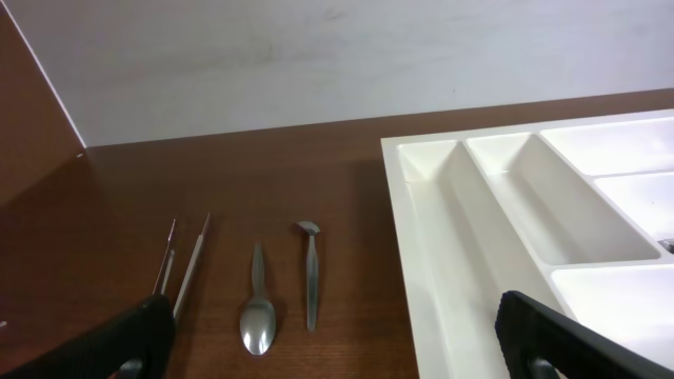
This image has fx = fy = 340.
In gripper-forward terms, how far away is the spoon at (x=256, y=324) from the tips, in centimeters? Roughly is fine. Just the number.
12

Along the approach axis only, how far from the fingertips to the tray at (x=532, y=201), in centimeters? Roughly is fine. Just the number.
26

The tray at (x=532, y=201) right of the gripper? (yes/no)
yes

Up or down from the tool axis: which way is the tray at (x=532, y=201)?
down

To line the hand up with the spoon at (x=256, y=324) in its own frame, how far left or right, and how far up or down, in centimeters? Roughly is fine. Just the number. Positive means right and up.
[-6, -13]

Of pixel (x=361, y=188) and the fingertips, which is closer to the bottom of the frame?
the fingertips

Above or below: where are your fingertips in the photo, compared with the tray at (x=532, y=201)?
below

